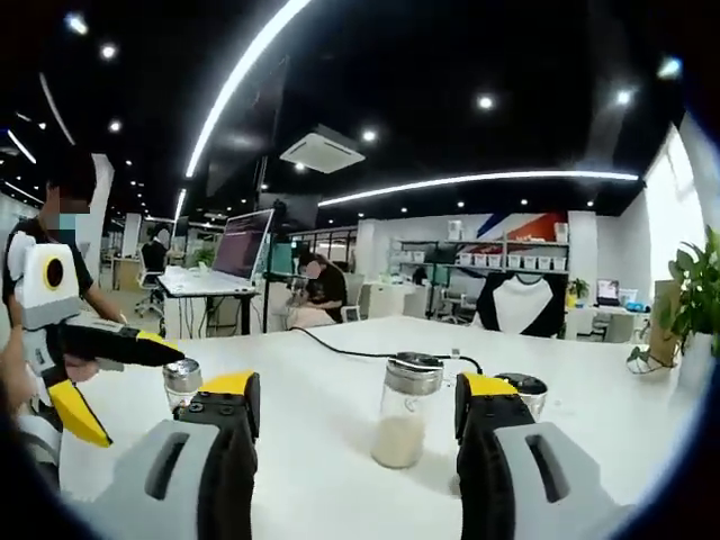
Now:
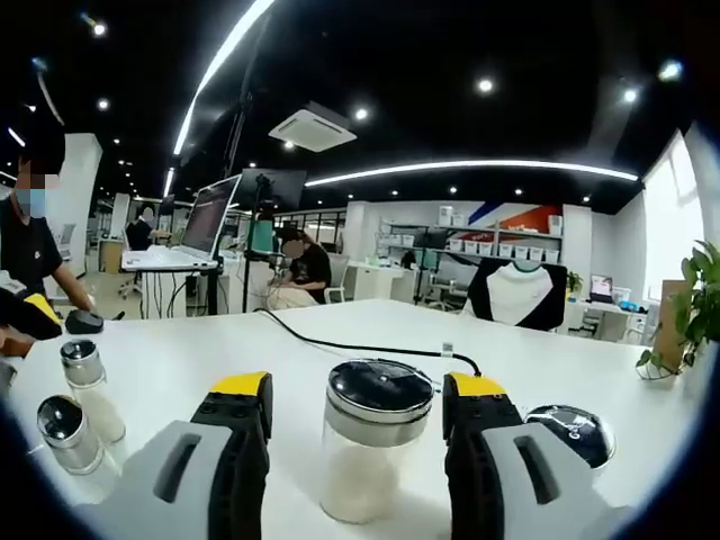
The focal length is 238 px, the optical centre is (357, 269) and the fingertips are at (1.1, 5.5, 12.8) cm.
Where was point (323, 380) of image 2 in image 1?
[358, 382]
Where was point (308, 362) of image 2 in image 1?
[346, 370]
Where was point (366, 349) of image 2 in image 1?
[388, 356]
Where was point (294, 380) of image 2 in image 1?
[338, 383]
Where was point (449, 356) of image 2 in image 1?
[457, 358]
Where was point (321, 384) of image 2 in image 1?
[357, 385]
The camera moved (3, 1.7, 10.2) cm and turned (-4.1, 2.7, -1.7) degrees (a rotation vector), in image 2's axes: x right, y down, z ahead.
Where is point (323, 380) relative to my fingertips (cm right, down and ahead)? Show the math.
In image 1: (358, 382)
Lens distortion: too large to triangulate
Estimated depth ≈ 30.8 cm
Right of the camera ≈ -4.8 cm
Down from the camera ≈ 15.7 cm
Offset = (right, down, depth) - fingertips = (-4.8, 15.7, 30.8) - (1.1, 5.5, 12.8) = (-5.9, 10.2, 18.0) cm
Between the fingers? no
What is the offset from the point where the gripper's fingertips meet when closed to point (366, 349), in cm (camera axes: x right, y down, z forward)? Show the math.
In image 1: (388, 356)
Lens distortion: too large to triangulate
Estimated depth ≈ 38.5 cm
Right of the camera ≈ 1.5 cm
Down from the camera ≈ 13.4 cm
Offset = (right, down, depth) - fingertips = (1.5, 13.4, 38.5) - (1.1, 5.5, 12.8) = (0.4, 7.9, 25.7) cm
Between the fingers? no
